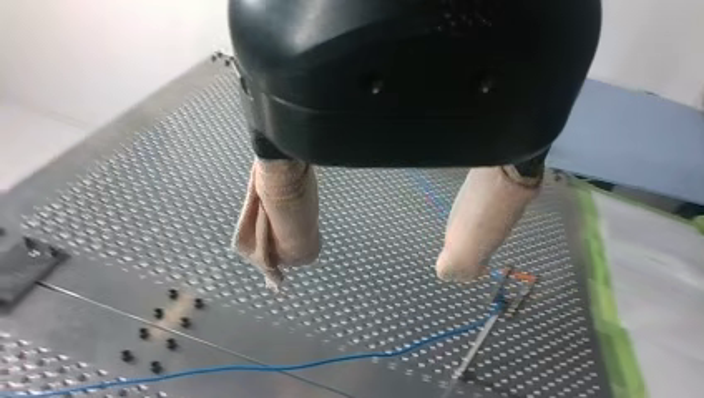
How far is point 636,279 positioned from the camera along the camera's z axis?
0.855 metres

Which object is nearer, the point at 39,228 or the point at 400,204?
the point at 39,228

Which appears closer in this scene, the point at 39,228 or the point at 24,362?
the point at 24,362

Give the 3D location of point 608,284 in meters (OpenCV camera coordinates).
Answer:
(0.404, 0.113, 0.816)

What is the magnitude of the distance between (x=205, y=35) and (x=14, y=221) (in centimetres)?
113.4

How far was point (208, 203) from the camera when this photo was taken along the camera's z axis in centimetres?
71.2

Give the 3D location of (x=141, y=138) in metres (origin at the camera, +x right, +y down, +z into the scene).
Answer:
(-0.335, -0.119, 0.787)

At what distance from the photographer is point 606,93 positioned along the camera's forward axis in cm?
136.4

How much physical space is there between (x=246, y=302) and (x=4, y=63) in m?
1.754

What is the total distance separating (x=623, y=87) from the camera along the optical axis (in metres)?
1.425

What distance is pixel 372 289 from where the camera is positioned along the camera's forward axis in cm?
66.3

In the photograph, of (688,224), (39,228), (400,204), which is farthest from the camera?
(688,224)

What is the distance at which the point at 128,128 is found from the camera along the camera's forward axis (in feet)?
2.616

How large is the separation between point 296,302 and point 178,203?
22.8cm

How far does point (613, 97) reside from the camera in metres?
1.364

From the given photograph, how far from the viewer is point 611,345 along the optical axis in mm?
699

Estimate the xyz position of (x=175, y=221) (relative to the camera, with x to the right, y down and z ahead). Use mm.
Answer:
(-240, 9, 663)

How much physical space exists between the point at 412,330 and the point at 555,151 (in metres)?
0.695

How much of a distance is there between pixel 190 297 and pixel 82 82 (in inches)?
59.67

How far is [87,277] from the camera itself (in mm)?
555

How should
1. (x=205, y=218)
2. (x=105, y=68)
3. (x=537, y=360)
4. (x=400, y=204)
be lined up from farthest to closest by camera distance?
(x=105, y=68), (x=400, y=204), (x=205, y=218), (x=537, y=360)

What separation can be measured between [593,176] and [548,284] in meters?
0.428

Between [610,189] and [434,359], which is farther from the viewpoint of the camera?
[610,189]
